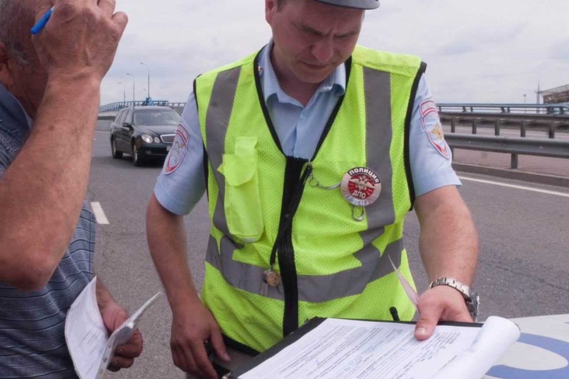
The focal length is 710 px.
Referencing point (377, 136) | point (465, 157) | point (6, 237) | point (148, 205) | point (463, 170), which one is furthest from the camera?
point (465, 157)

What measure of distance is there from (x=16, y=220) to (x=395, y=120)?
3.17 feet

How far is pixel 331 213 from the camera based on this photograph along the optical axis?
1768mm

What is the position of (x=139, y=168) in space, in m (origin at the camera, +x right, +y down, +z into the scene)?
(-3.37, -0.49, 16.49)

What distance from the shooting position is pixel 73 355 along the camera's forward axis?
1685mm

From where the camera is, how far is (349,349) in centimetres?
150

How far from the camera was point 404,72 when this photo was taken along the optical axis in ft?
6.13

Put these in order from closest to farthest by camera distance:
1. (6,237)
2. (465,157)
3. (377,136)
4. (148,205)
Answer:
(6,237) < (377,136) < (148,205) < (465,157)

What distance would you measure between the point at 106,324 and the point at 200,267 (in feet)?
14.8

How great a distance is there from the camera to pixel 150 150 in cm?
1646

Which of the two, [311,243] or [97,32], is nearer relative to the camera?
[97,32]

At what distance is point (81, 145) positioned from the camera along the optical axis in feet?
4.61

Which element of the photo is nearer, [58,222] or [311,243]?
[58,222]

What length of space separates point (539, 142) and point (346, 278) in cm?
1116

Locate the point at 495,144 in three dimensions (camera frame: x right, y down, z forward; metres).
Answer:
(3.93, -0.85, 13.44)

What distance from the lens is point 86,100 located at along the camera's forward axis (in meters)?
1.44

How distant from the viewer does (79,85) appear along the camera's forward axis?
4.71 ft

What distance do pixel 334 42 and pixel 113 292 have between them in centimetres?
433

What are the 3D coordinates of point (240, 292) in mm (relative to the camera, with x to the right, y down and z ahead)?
(-115, 267, 1846)

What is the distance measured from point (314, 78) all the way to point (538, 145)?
36.6 feet

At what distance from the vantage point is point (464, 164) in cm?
1421

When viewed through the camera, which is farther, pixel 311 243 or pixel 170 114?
pixel 170 114

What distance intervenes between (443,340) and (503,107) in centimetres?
3834
